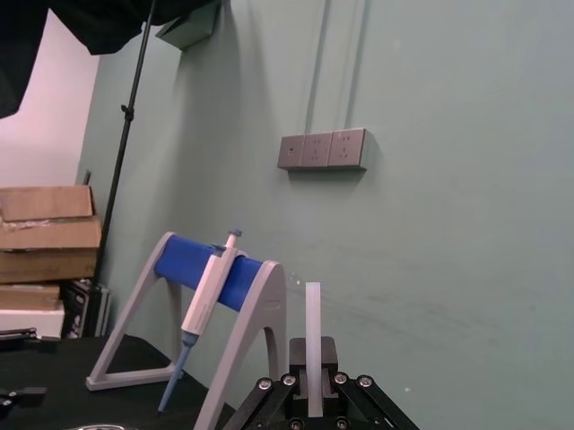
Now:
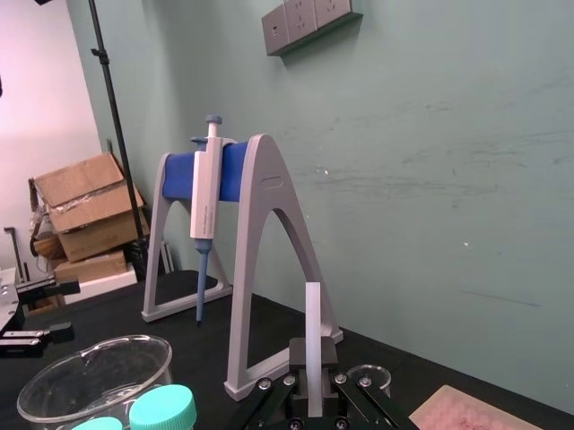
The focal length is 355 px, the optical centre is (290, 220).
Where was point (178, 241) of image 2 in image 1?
[121, 293]
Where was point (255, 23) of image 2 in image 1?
[274, 137]
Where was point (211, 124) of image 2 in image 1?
[231, 235]
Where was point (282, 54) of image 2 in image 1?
[290, 170]
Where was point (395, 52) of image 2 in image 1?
[384, 208]
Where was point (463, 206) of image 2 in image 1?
[411, 354]
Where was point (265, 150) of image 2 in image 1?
[275, 276]
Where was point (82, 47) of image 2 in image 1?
[99, 83]
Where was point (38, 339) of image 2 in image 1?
[10, 400]
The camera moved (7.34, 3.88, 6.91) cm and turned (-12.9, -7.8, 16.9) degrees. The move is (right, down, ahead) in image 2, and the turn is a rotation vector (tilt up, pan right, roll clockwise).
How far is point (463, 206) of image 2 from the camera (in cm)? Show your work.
Same point in image 1: (411, 354)
Lens distortion: small
Without the rotation = (411, 354) rotated by (12.9, 7.8, -16.9) degrees = (484, 227)
Parallax in x = 484 − 463 = 21 px
Pixels from centre = 484 − 290 = 194 px
Depth = (focal length × move right − pixels from centre × move ahead) ÷ parallax = (355 × 7.34 − 194 × 6.91) ÷ 21 = (2605.7 − 1340.54) ÷ 21 = 1265.16 ÷ 21 = 60.2 cm
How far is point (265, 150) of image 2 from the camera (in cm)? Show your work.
Same point in image 1: (275, 276)
Lens distortion: small
Without the rotation = (275, 276) rotated by (12.9, 7.8, -16.9) degrees = (328, 192)
Parallax in x = 328 − 265 = 63 px
Pixels from centre = 328 − 290 = 38 px
Depth = (focal length × move right − pixels from centre × move ahead) ÷ parallax = (355 × 7.34 − 38 × 6.91) ÷ 63 = (2605.7 − 262.58) ÷ 63 = 2343.12 ÷ 63 = 37.2 cm
